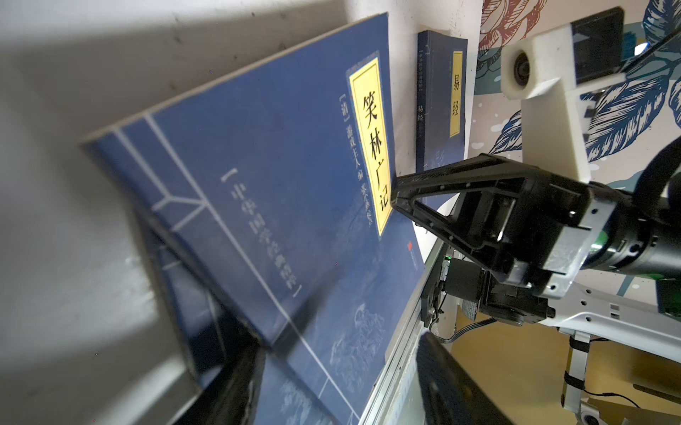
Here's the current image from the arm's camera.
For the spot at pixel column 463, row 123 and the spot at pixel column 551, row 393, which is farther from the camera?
spot at pixel column 551, row 393
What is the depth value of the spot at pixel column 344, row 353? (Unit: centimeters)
13.7
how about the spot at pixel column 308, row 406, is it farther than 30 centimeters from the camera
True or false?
False
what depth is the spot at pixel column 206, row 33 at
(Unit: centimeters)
7.0
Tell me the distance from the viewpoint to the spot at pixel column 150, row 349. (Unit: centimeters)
7.3
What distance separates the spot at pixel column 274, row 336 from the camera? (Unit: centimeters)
9.1
